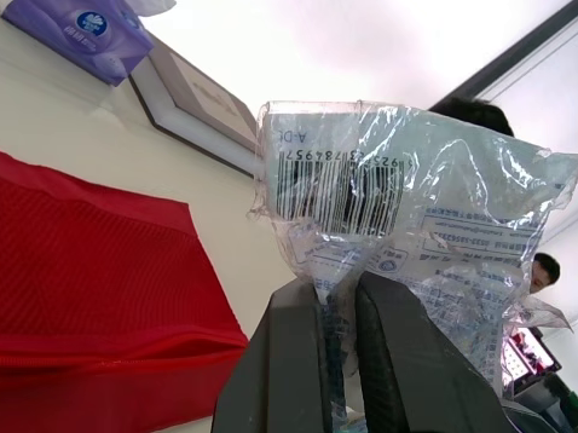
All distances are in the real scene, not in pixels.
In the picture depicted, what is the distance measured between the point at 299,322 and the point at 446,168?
4.4 centimetres

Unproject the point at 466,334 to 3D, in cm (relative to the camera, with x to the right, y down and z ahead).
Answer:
(3.8, 2.5, 10.0)

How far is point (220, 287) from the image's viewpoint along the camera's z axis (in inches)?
15.12

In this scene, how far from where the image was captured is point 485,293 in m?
0.10

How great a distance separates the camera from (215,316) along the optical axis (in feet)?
1.15

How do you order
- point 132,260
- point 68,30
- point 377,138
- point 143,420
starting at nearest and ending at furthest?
point 377,138
point 143,420
point 132,260
point 68,30

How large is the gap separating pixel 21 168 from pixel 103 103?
19.7 centimetres

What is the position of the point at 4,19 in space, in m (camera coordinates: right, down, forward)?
(-0.238, -0.164, 0.405)

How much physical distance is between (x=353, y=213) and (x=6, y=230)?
0.21 metres

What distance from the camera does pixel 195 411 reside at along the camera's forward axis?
0.26m

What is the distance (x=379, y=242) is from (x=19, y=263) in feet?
0.65

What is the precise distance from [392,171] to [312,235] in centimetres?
2.0

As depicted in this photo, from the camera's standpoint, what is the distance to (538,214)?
9.5 cm

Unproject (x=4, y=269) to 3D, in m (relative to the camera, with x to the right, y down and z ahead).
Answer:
(-0.132, 0.024, 0.219)

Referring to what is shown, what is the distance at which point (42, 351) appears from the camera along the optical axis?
0.677 ft

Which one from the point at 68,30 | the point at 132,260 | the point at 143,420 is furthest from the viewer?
the point at 68,30

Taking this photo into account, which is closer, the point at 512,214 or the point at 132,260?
the point at 512,214

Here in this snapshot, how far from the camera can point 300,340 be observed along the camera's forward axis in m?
0.08

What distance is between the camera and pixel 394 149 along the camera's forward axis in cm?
9.6

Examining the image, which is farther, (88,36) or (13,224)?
(88,36)

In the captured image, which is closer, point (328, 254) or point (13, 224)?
point (328, 254)

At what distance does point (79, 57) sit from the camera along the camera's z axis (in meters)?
0.45
